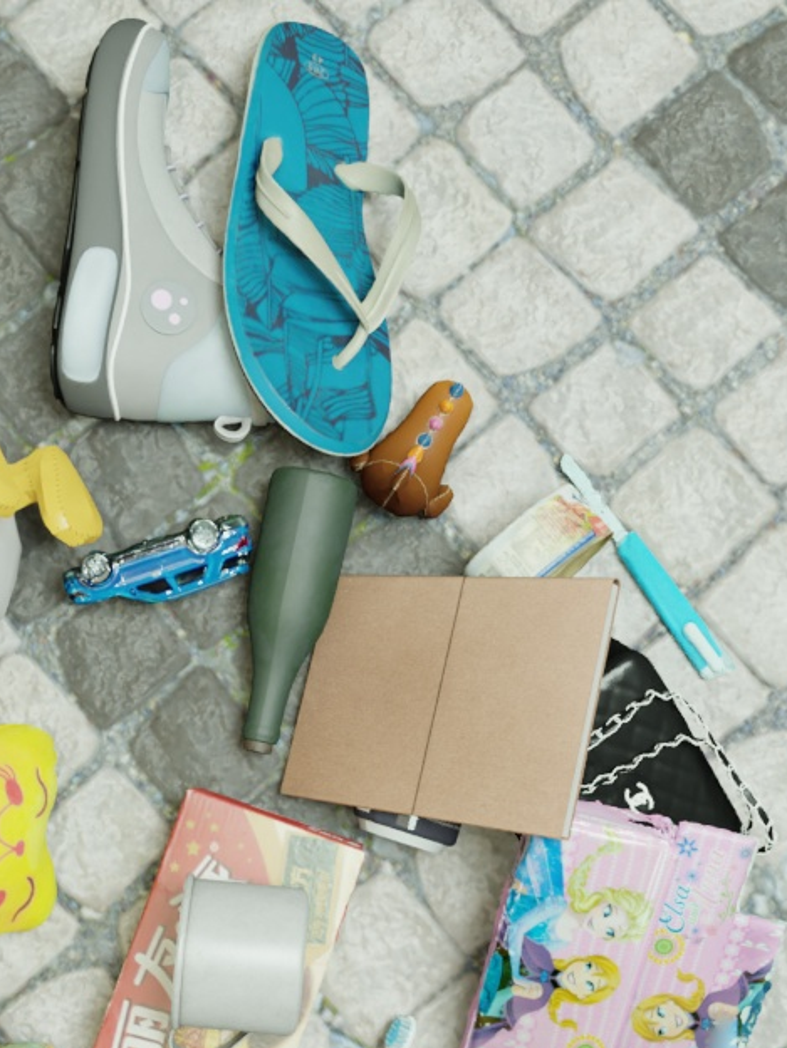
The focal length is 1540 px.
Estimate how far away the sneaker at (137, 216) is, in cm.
96.3
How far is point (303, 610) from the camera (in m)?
0.914
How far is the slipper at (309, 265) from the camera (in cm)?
93.4
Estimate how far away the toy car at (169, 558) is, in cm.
94.7
